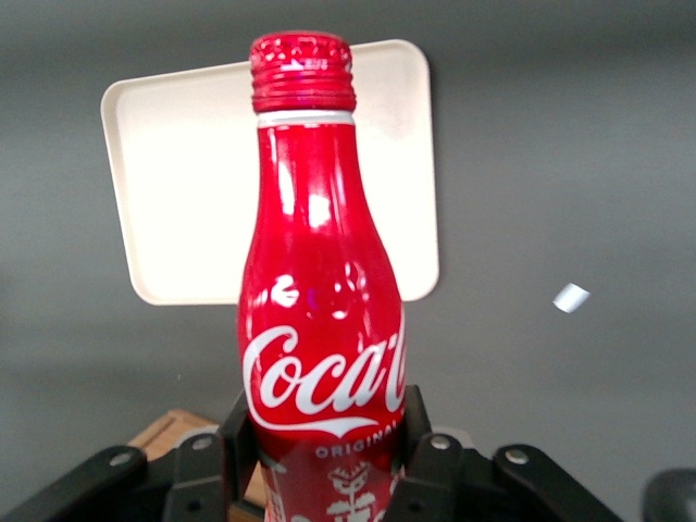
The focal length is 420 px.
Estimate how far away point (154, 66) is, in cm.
46.9
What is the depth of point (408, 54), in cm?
41.7
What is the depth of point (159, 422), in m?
0.522
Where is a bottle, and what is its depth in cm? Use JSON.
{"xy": [320, 321], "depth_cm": 10.8}
